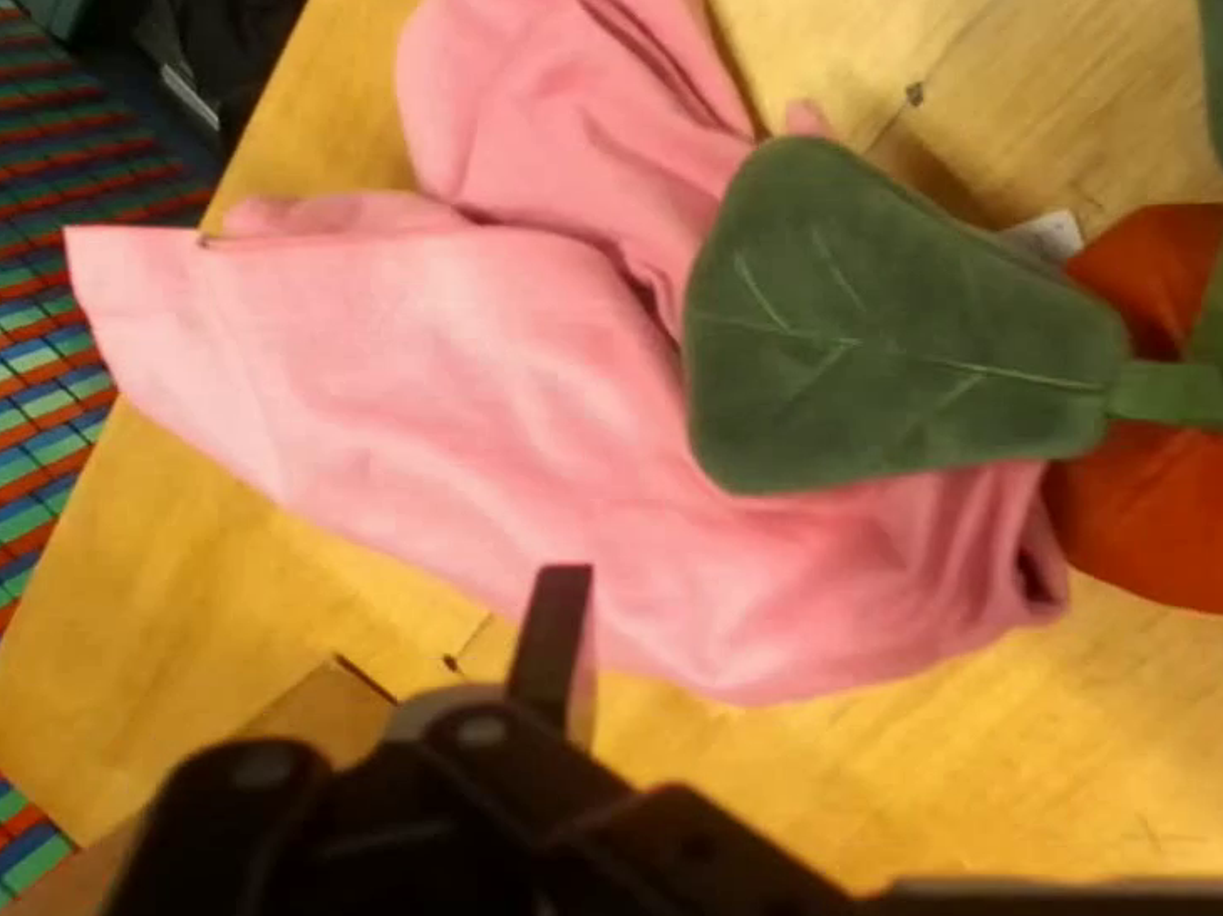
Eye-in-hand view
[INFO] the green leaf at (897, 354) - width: 7cm
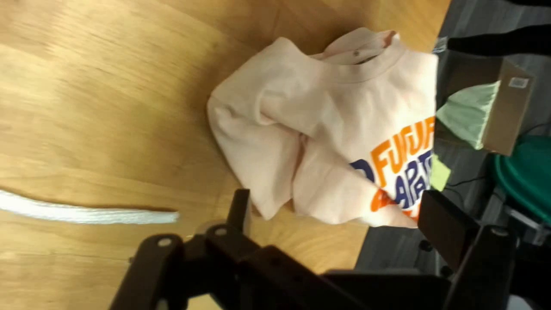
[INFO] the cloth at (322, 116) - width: 23cm
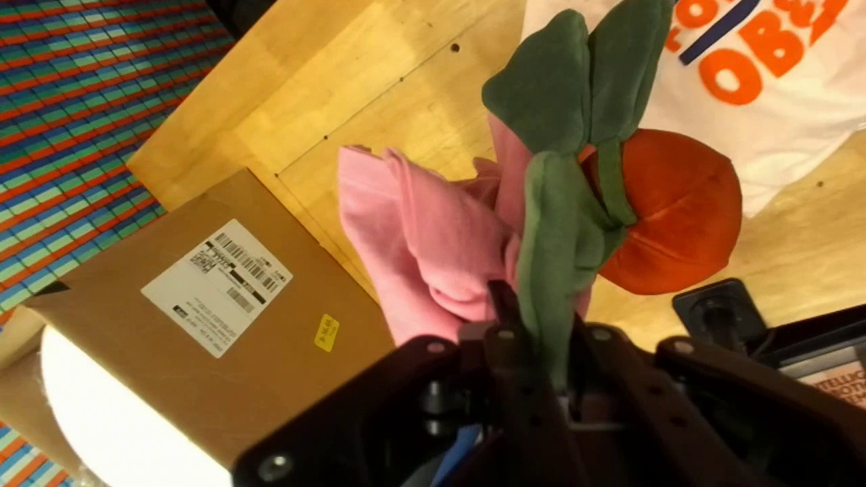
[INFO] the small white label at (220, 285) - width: 10cm
